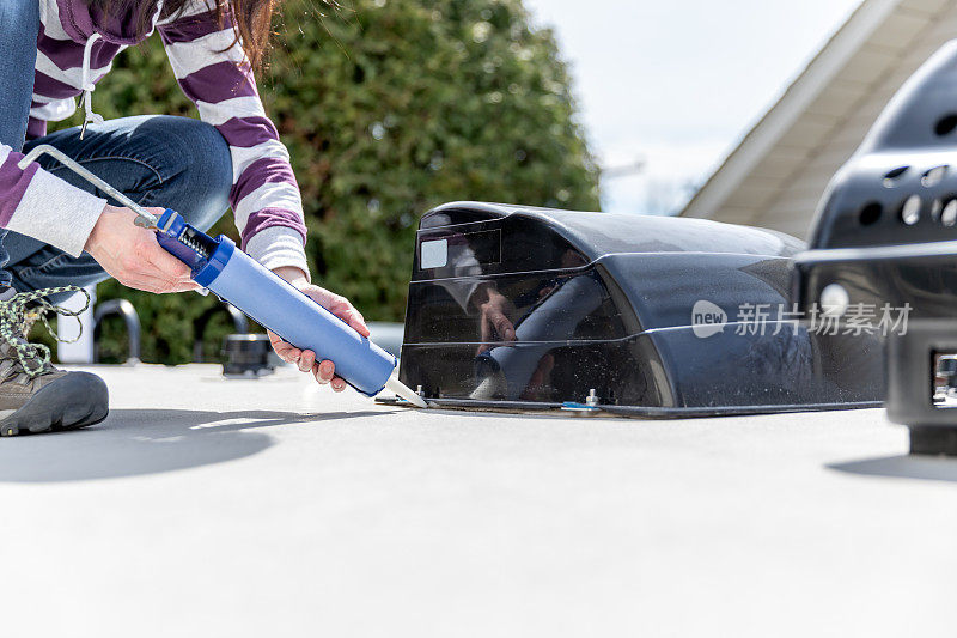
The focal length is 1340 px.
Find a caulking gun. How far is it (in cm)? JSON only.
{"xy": [258, 292], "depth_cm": 125.4}
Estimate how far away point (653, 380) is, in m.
1.326
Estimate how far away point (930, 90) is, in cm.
102.5
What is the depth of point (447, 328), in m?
1.501
